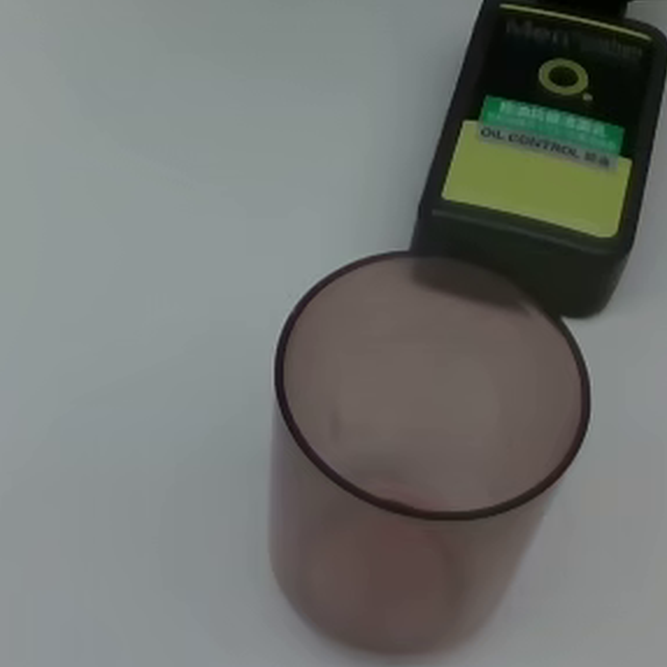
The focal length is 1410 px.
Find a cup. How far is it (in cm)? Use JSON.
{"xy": [433, 454], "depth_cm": 38.1}
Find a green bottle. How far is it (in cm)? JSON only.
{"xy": [547, 152], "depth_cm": 43.3}
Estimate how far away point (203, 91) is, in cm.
49.8
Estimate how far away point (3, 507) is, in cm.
40.2
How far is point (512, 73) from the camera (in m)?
0.45
